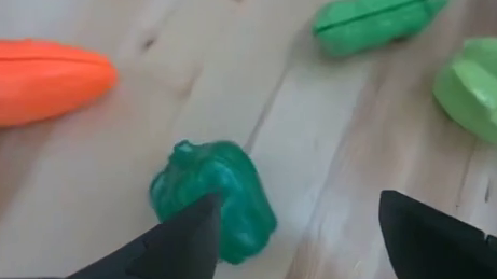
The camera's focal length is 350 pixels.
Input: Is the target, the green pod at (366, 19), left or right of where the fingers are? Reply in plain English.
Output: Right for the green pod at (366, 19).
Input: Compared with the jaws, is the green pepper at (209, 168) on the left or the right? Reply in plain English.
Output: Easy: left.
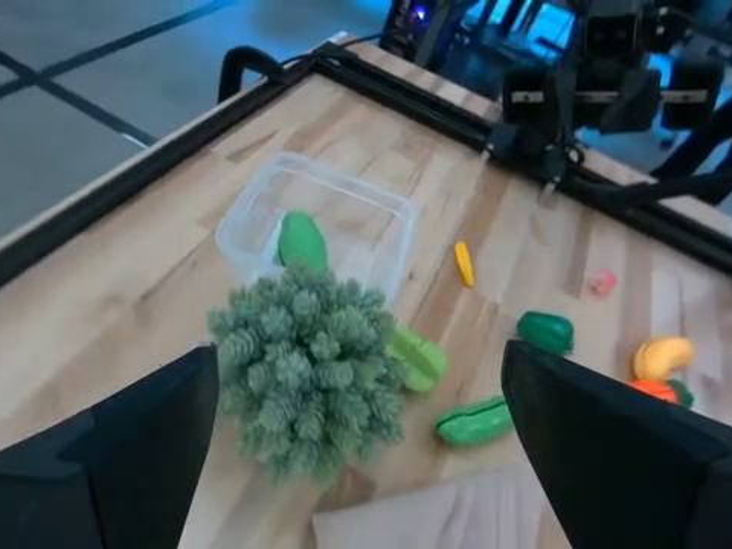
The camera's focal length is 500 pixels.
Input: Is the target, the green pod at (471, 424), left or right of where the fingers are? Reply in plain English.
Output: Right for the green pod at (471, 424).
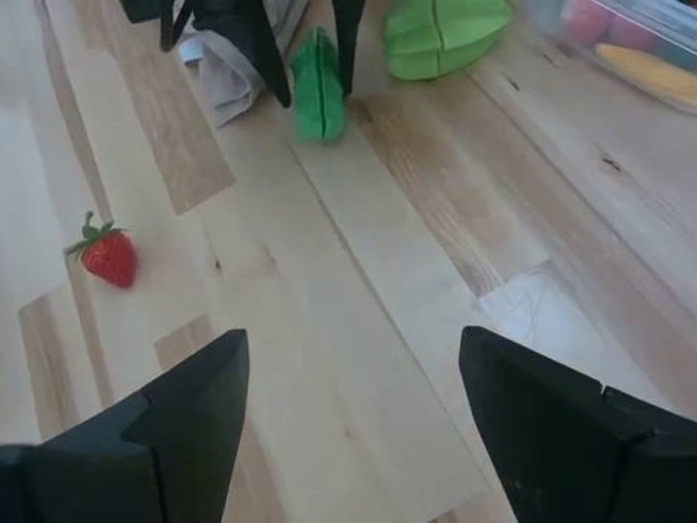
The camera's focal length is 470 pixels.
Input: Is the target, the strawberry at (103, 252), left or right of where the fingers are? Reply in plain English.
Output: Left for the strawberry at (103, 252).
